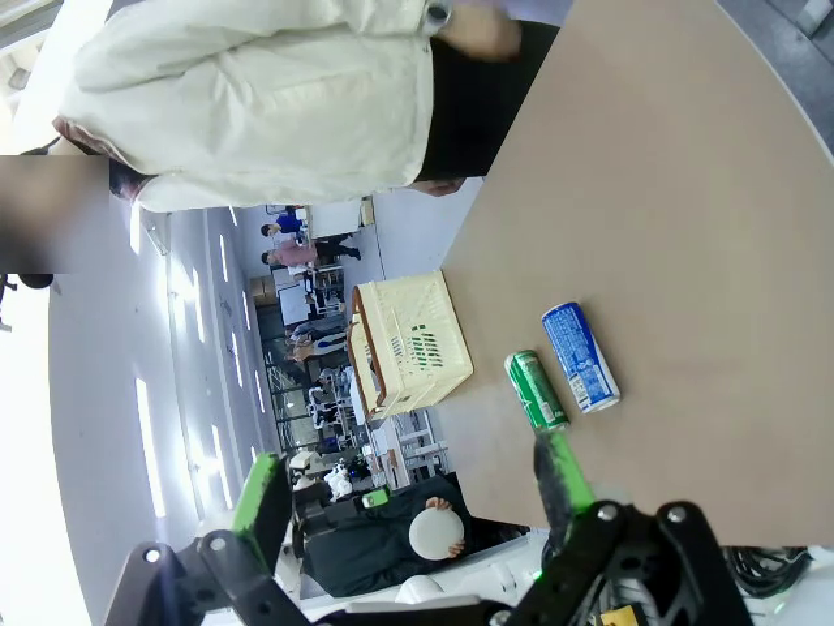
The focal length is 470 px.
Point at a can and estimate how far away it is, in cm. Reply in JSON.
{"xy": [589, 377], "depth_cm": 52.3}
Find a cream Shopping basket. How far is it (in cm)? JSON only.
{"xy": [407, 346], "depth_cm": 98.2}
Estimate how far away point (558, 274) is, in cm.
61.6
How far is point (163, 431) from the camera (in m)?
3.380
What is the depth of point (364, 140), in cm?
67.4
